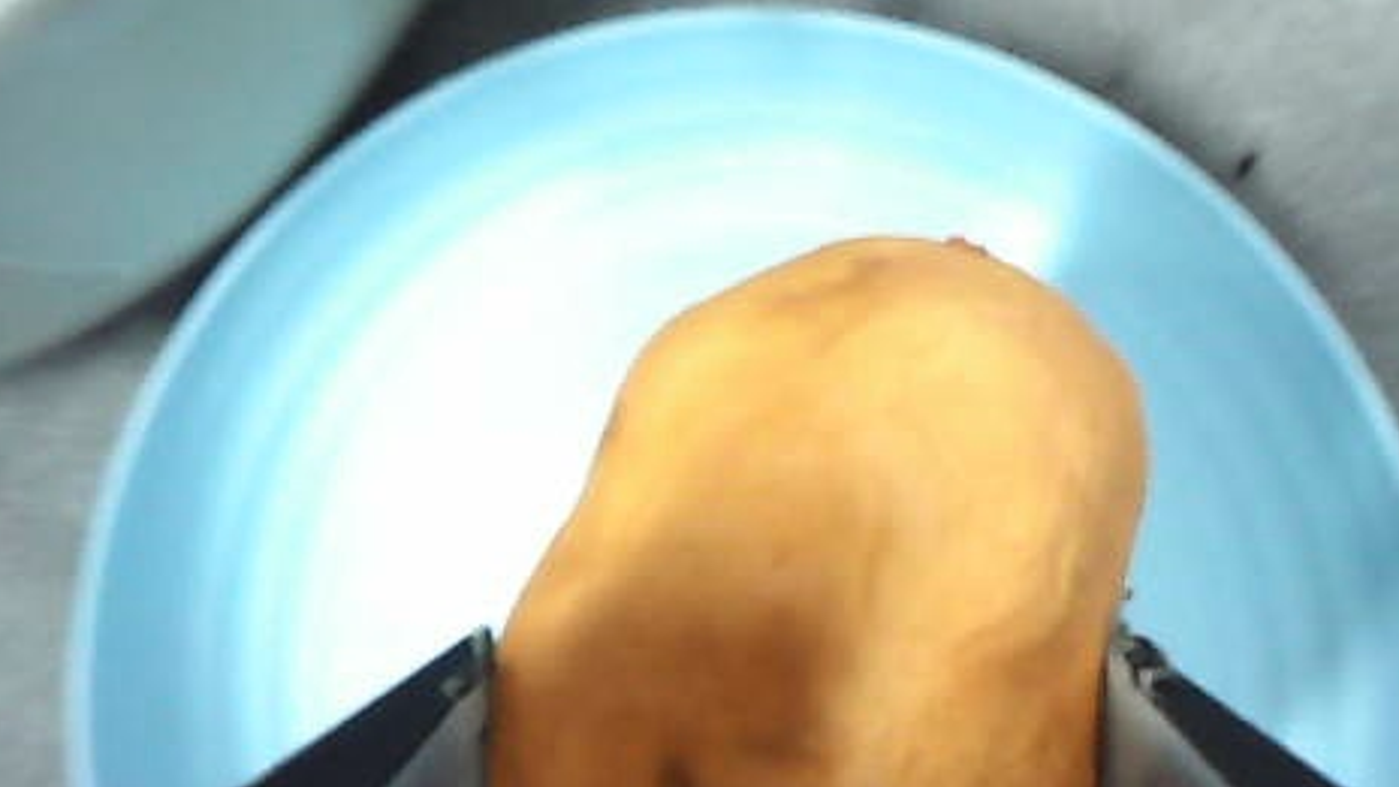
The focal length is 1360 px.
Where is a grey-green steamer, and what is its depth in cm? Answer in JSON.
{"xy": [46, 19], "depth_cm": 11.5}
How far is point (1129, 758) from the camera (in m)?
0.116
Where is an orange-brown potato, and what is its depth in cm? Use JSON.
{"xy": [815, 646], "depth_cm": 10.9}
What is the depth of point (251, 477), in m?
0.227
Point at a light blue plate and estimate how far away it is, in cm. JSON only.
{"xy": [348, 411], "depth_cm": 22.8}
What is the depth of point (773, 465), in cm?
11.5
